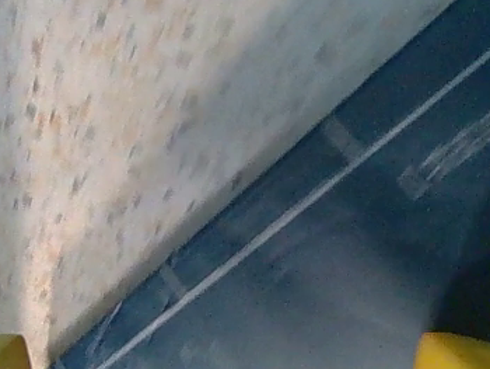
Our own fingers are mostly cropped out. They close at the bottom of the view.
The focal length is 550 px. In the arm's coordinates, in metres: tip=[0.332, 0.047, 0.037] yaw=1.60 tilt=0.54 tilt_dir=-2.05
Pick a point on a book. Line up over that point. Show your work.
Book: pixel (324, 309)
Where the gripper would land: (274, 304)
Error right in the picture ≈ 0.010 m
Error up in the picture ≈ 0.002 m
Picture right, in the arm's axes = (cos(yaw), sin(yaw)) = (cos(1.60), sin(1.60)) = (-0.029, 1.000)
Picture up, in the arm's axes = (-sin(yaw), cos(yaw)) = (-1.000, -0.029)
Move = error right × picture right + error up × picture up = 0.010 × (-0.029, 1.000) + 0.002 × (-1.000, -0.029) = (-0.002, 0.010) m
Target = tip + move = (0.332, 0.047) + (-0.002, 0.010) = (0.330, 0.057) m
Distance to move = √((-0.002)² + 0.010²) = 0.010 m
Lined up to begin with (within 0.02 m)? 0.010 < 0.02, so yes
